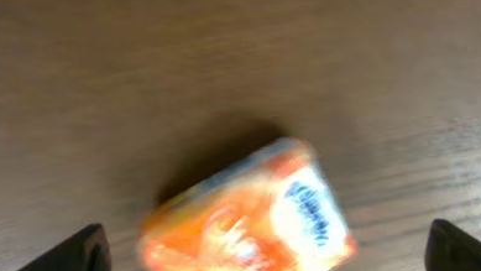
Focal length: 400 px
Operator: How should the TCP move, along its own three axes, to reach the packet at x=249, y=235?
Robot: Left by 0.7 centimetres, down by 4.0 centimetres, forward by 4.4 centimetres.
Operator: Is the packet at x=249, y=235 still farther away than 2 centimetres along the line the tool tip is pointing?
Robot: Yes.
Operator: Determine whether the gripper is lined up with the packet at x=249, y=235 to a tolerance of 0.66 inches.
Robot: No.
